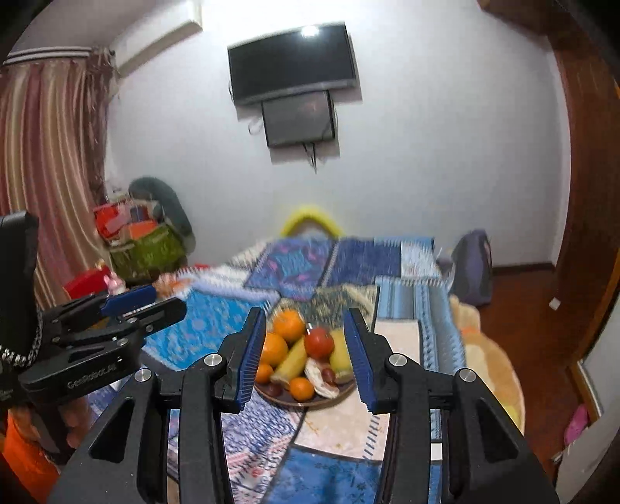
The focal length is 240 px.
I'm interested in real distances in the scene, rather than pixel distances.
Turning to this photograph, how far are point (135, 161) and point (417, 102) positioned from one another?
208.6 cm

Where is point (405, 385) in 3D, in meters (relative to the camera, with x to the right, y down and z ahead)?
(0.033, 0.041, 0.064)

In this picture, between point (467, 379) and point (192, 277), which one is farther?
point (192, 277)

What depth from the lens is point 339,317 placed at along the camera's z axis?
504mm

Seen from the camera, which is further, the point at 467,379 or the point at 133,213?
the point at 133,213

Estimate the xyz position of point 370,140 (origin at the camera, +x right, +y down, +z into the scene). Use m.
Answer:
(0.383, -0.660, 1.214)

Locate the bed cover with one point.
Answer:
(341, 469)

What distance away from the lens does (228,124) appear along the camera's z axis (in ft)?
4.266

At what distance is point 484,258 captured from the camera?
44.47 inches

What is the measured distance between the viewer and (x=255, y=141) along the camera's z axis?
4.364 ft

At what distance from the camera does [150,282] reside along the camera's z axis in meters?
1.124

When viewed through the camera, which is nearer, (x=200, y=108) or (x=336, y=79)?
(x=336, y=79)

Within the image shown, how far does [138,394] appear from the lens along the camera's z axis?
53 mm

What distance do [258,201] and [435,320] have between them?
4.260 feet

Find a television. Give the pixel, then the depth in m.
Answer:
(291, 66), 1.026 m

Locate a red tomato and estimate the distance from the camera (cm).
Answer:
[319, 342], 36.0 cm

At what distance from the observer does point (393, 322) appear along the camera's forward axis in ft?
1.497

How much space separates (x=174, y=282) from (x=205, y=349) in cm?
71.2

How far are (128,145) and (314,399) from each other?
2185mm

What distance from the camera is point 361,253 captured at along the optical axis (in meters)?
0.685
